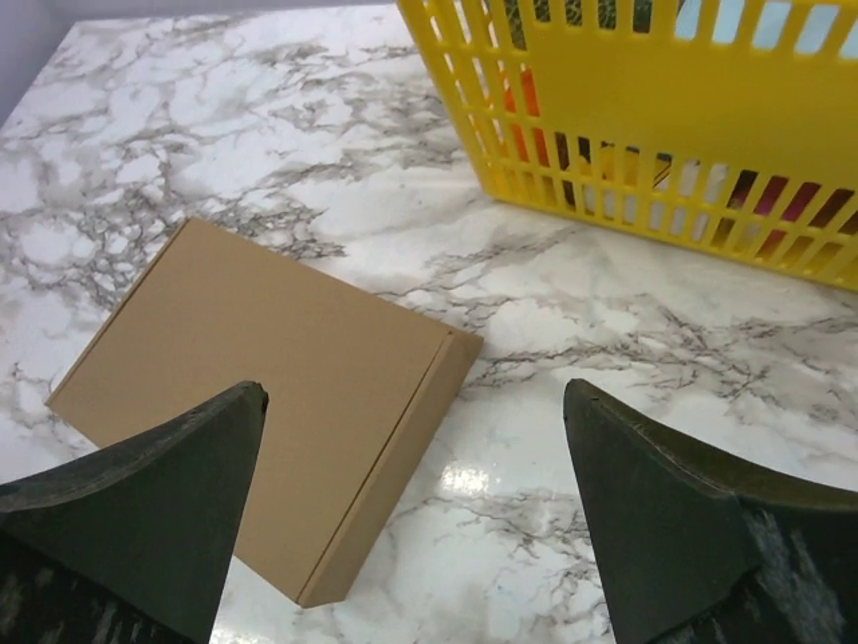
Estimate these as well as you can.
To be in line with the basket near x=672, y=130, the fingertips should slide 13.5cm right.
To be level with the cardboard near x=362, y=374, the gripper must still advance 11.2cm.
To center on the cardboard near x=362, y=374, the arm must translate left.
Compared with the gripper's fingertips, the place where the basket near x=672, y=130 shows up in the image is higher.
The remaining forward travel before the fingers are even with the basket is 17.6cm.
